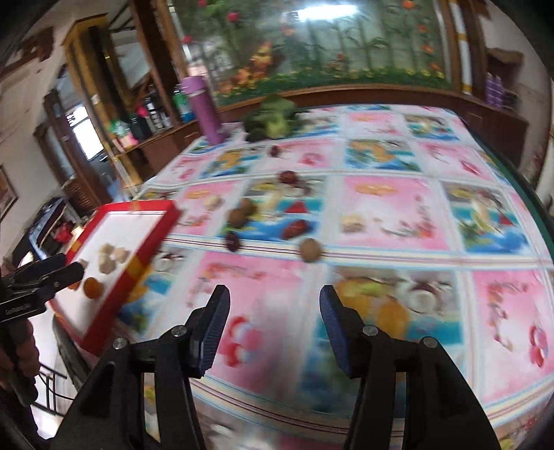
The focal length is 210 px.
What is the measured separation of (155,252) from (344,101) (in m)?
1.246

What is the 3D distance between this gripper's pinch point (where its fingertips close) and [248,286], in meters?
0.073

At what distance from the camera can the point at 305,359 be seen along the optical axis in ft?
0.443

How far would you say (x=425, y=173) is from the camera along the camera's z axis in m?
0.247

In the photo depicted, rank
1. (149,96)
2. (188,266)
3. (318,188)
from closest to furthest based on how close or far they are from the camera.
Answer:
(188,266)
(318,188)
(149,96)

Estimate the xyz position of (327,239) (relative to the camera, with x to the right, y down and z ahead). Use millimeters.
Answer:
(54, 5, 214)

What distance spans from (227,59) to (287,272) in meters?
1.495

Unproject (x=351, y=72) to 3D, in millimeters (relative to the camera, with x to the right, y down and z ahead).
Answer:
(462, -962, 939)

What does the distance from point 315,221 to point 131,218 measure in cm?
35.4

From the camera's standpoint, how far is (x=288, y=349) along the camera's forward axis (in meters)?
0.144

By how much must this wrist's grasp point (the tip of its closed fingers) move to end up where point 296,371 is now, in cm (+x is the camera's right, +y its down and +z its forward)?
(1.5, 6.2, 0.0)

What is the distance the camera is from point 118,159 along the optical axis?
164.1 centimetres

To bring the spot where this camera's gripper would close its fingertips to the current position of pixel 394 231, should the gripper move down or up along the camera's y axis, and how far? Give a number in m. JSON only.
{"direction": "up", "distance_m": 0.039}

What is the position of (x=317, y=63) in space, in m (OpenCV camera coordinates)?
(0.264, -1.042, 0.973)

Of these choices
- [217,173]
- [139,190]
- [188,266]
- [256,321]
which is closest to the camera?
[256,321]

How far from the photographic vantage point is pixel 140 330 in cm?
18.2

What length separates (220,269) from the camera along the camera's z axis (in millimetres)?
221

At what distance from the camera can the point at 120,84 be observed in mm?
1327

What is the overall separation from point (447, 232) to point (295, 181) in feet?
0.696

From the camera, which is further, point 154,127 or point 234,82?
point 154,127

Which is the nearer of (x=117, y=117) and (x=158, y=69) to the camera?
(x=158, y=69)

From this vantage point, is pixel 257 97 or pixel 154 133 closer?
pixel 257 97

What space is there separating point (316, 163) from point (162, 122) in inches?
69.82

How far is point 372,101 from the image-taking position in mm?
970

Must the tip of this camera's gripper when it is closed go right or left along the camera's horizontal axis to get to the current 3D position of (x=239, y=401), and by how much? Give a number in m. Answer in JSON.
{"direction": "left", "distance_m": 0.027}

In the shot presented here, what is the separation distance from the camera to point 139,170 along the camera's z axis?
1.827m

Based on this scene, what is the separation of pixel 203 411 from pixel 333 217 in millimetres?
229
